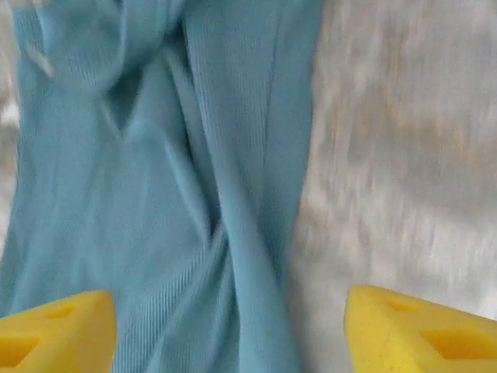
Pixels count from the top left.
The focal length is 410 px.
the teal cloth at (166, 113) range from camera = 22.7 cm
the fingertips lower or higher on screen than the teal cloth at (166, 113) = Lower
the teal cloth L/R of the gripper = Left
